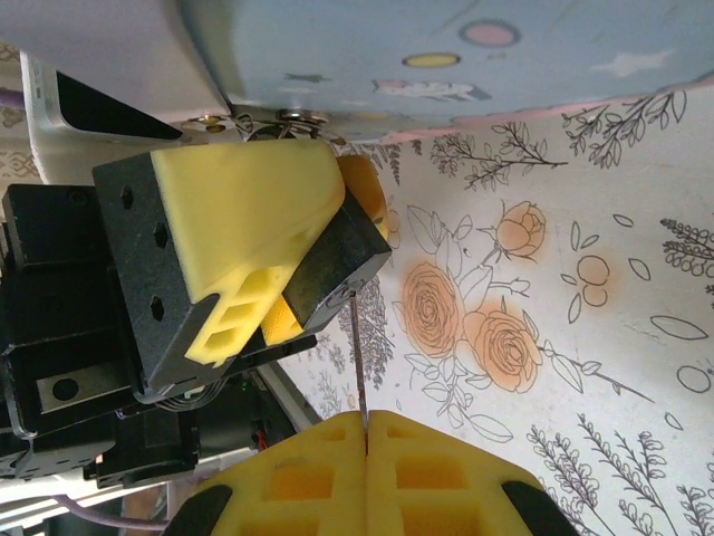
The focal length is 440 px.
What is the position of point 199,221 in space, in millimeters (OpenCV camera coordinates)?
(-32, -9, 86)

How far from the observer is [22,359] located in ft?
0.374

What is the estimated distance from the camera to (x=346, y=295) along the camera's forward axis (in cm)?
11.3

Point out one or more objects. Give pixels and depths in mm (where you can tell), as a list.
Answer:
- padlock (335, 267): 98 mm
- pale blue cartoon tin (446, 45)

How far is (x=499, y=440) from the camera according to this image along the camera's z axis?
0.486 ft

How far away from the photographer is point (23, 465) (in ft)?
0.676

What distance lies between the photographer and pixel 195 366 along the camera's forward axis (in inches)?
4.35

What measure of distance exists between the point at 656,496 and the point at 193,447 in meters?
0.369

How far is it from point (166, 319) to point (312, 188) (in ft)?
0.141

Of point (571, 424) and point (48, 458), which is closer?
point (571, 424)

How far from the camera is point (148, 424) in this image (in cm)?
36.5

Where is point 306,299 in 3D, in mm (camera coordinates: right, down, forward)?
(-13, 8, 105)

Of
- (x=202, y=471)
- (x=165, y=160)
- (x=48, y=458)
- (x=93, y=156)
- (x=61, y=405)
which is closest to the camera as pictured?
(x=165, y=160)

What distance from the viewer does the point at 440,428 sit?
0.585 ft

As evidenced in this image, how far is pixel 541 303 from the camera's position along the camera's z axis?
0.128m

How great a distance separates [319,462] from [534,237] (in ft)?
0.299

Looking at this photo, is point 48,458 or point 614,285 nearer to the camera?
point 614,285

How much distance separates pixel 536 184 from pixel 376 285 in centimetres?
10.3
